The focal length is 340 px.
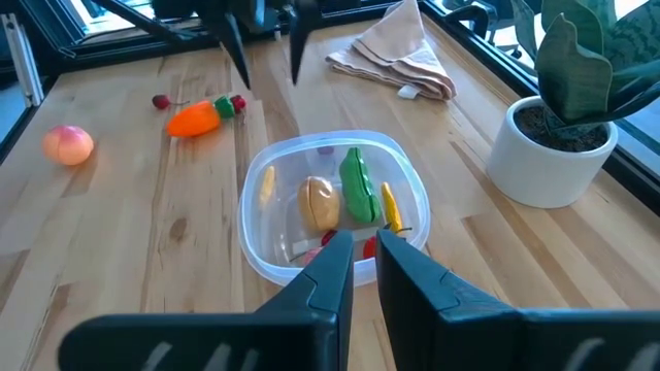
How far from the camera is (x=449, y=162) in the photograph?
419mm

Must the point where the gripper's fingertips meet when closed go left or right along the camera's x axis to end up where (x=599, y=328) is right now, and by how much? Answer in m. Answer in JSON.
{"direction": "right", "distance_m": 0.017}

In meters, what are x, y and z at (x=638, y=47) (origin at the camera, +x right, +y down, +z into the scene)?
(0.243, -0.111, 0.264)

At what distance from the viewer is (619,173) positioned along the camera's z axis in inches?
14.86

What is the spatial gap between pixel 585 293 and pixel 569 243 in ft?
0.172

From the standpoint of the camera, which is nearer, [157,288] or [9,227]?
[157,288]

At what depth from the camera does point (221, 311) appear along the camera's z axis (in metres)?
0.303

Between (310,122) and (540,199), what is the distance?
31.1 centimetres

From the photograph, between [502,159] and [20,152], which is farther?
[20,152]

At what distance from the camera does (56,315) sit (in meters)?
0.309

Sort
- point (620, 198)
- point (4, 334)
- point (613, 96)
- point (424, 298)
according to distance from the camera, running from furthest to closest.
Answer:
point (620, 198)
point (4, 334)
point (613, 96)
point (424, 298)

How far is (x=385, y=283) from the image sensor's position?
3.62 inches

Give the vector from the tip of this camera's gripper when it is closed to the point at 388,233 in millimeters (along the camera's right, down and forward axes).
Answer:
(6, -5, -9)

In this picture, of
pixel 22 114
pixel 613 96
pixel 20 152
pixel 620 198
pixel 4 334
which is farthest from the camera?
pixel 22 114

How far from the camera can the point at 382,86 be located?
55.3 centimetres

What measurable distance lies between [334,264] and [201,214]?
13.46 inches

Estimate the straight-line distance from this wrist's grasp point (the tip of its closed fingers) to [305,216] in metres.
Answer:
0.236

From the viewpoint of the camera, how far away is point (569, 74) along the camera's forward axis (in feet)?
0.826

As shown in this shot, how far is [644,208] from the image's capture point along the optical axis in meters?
0.351

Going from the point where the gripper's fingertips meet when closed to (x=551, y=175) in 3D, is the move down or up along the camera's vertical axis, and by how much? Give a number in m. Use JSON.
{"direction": "up", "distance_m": 0.030}

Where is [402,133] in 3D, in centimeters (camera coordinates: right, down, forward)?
(9.6, -7.5, 46.4)

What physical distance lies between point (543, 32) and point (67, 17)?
84.5cm

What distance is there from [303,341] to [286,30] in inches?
30.35

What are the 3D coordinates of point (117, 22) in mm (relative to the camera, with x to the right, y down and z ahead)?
(-488, -374, 746)

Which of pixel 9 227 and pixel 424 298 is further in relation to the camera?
pixel 9 227

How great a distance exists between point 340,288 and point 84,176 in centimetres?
50.1

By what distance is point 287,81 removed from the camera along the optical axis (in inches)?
22.84
